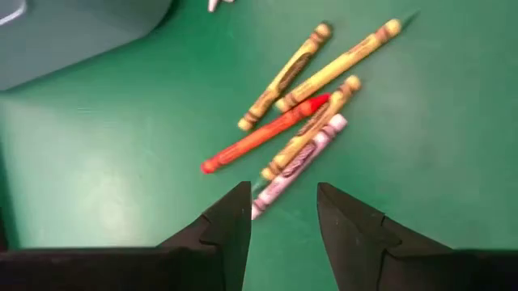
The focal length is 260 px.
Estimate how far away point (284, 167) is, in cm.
15.7
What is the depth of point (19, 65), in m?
0.181
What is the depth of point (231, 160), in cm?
17.0
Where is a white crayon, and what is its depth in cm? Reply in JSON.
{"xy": [326, 134], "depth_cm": 14.9}
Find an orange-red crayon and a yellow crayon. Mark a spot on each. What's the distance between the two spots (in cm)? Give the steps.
Orange-red crayon: at (254, 140), depth: about 16.2 cm
Yellow crayon: at (320, 35), depth: about 14.9 cm
Offset in the image plane: about 7.1 cm
Depth offset = 16.2 - 14.9 = 1.3 cm
Total distance = sqrt(offset in the image plane^2 + depth offset^2) = sqrt(7.1^2 + 1.3^2) = 7.2 cm
